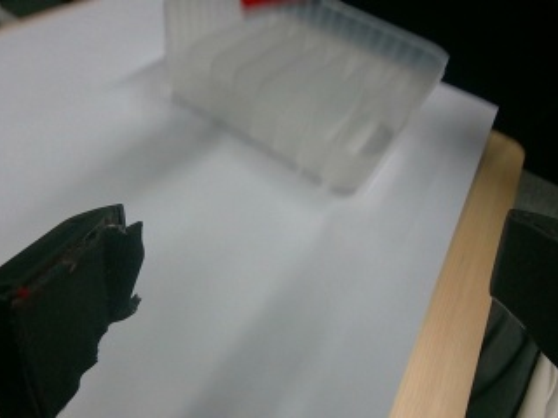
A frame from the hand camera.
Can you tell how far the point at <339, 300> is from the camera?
Around 269mm.
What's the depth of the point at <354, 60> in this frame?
The camera is 391mm from the point at <354, 60>.
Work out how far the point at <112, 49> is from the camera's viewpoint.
About 416mm from the camera.
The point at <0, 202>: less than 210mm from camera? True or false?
False.
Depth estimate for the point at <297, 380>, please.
The depth is 229mm.
